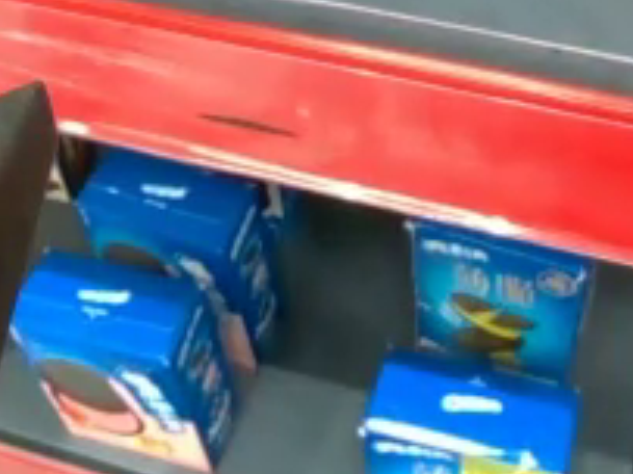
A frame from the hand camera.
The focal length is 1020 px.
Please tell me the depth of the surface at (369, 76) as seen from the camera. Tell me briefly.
The camera is separated from the surface at (369, 76) by 252 mm.

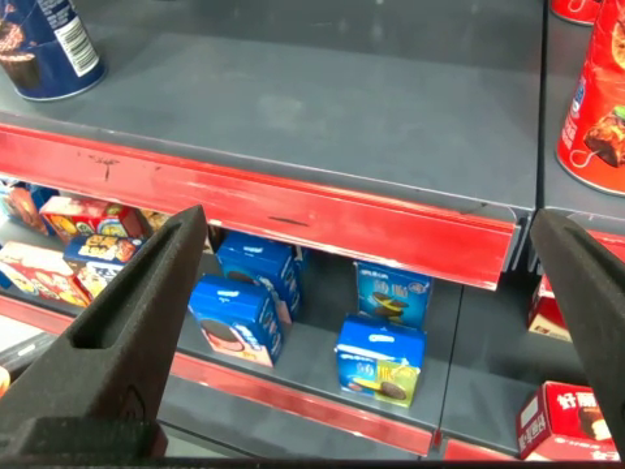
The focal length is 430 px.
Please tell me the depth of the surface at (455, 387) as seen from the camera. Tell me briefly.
The camera is separated from the surface at (455, 387) by 585 mm.

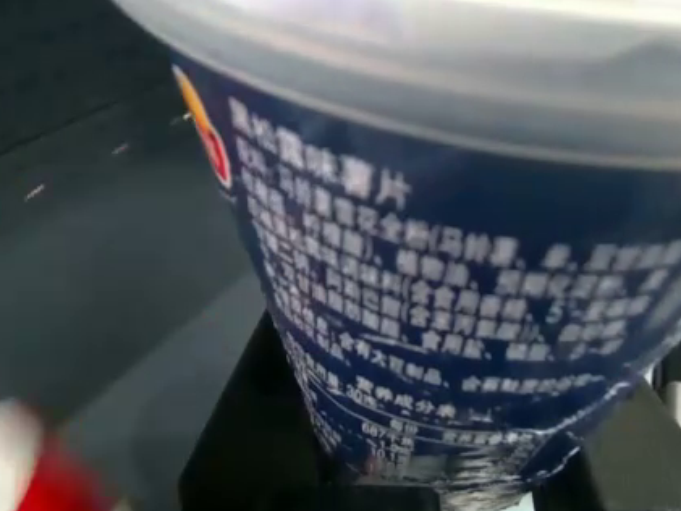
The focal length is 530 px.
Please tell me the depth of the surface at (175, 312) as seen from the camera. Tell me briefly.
The camera is separated from the surface at (175, 312) by 297 mm.

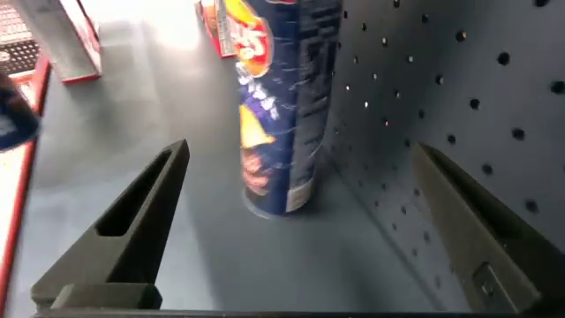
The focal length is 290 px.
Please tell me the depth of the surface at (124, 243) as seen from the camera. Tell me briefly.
The camera is separated from the surface at (124, 243) by 74 mm.

